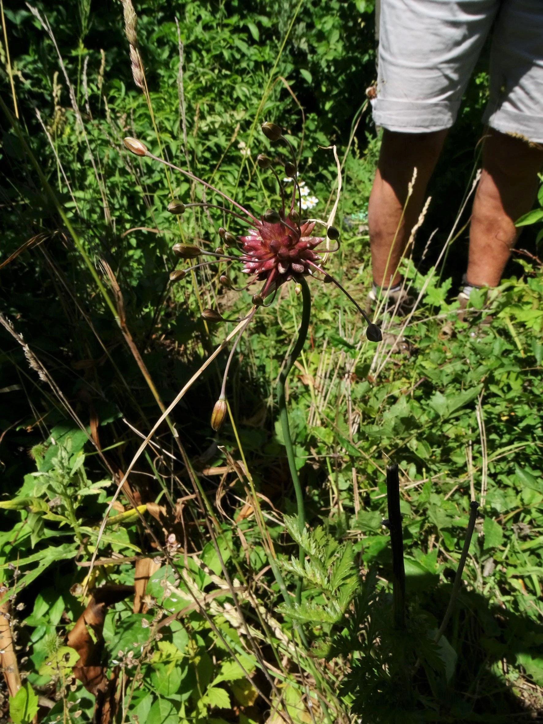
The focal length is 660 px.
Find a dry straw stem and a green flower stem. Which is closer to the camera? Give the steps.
Dry straw stem: pixel (156, 427), depth ≈ 53.3 cm
Green flower stem: pixel (283, 416), depth ≈ 60.7 cm
Comparison: 53.3 < 60.7
Closer to the camera: dry straw stem
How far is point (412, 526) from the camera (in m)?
0.91
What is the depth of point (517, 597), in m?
0.88
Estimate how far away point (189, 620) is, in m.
0.83
